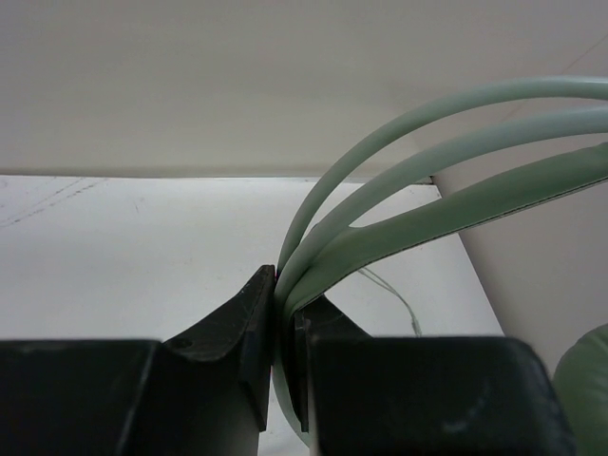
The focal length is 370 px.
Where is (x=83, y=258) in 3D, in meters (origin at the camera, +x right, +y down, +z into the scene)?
(-0.354, 0.040, 0.584)

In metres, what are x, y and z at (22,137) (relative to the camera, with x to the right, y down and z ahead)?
(-0.418, -0.141, 0.541)

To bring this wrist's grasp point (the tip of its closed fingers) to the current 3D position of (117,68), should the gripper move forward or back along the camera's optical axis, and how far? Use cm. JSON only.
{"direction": "forward", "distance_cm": 33.6}

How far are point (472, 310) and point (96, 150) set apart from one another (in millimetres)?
874

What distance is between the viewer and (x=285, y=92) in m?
0.616

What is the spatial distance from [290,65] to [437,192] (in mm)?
649

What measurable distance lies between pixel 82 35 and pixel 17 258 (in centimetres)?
33.6

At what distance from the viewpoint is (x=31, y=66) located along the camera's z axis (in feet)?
1.480

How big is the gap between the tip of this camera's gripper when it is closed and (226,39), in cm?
45.3

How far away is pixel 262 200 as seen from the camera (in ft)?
2.576

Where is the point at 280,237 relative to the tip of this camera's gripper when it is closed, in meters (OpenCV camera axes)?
(-0.047, -0.009, 0.613)

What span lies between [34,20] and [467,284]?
0.959m

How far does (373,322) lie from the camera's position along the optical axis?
0.767 m

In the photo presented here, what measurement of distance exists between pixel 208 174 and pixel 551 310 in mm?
828

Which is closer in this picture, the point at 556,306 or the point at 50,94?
the point at 50,94

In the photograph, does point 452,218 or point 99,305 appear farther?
point 99,305

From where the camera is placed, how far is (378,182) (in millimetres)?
104

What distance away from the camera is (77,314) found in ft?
1.793

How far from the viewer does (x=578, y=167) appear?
0.085 metres

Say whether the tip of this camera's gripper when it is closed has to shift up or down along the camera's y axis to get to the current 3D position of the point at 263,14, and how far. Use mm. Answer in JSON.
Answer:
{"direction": "up", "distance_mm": 299}

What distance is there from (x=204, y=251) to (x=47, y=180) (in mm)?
282

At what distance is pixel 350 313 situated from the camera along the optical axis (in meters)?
0.751

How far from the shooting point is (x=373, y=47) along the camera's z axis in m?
0.582

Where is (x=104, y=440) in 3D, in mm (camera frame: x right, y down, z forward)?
(-15, 16, 28)

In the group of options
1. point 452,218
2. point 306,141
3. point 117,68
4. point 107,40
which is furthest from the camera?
point 306,141

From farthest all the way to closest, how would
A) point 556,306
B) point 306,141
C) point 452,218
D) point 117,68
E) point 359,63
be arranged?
point 556,306 > point 306,141 > point 359,63 > point 117,68 > point 452,218

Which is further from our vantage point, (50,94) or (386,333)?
(386,333)
